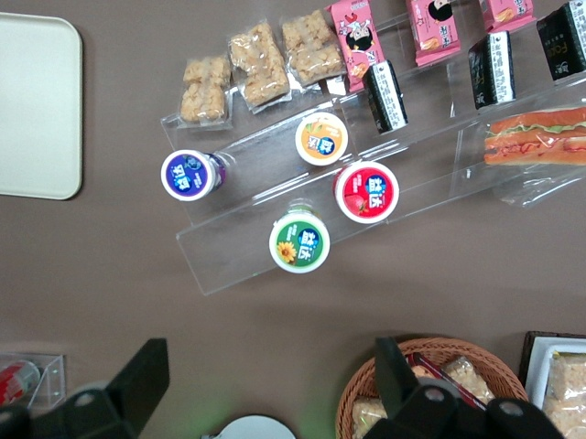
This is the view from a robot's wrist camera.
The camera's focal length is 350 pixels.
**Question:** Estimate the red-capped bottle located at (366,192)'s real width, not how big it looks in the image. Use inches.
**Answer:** Best guess: 2.2 inches.

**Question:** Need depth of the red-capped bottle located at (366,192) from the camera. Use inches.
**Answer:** 12.2 inches from the camera.

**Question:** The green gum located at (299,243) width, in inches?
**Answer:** Looks like 2.2 inches.

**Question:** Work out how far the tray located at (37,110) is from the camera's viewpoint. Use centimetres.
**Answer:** The depth is 53.5 centimetres.

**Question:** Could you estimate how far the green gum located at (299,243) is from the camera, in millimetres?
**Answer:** Somewhere near 317 millimetres.

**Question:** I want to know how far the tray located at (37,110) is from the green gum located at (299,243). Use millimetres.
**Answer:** roughly 494 millimetres

